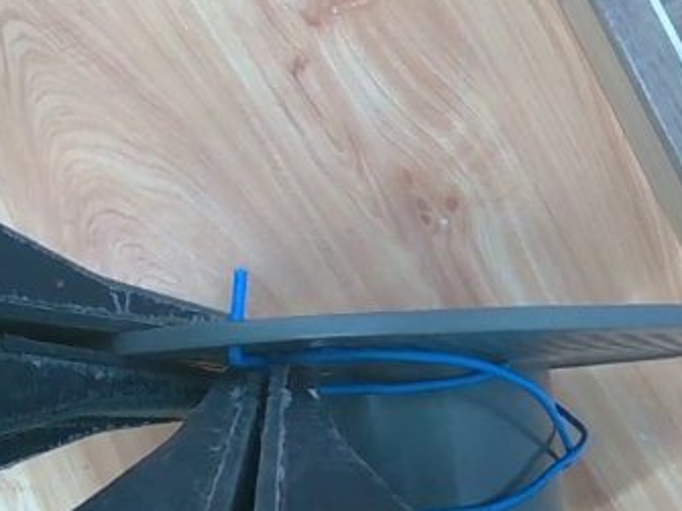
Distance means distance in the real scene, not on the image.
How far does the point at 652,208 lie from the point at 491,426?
17.3 centimetres

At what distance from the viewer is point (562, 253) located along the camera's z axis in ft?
1.071

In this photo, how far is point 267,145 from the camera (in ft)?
1.083

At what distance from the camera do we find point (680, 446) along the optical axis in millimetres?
316

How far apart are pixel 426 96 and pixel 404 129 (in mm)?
15

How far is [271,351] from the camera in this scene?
0.133 m

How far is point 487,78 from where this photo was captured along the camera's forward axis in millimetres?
336

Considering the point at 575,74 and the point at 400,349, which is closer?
the point at 400,349

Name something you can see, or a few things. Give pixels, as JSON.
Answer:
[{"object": "flange", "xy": [581, 336]}, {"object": "cable", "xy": [499, 371]}]

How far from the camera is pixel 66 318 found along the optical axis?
124 mm

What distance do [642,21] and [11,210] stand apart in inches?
9.42

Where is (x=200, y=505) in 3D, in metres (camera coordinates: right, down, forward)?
(-0.013, 0.024, 0.082)

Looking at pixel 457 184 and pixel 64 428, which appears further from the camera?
pixel 457 184

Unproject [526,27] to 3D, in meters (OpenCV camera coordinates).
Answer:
(0.070, -0.087, 0.340)

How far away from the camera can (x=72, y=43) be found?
0.334 metres

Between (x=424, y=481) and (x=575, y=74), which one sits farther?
(x=575, y=74)

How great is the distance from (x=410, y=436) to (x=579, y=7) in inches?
8.13

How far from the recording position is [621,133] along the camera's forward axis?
33.4 cm
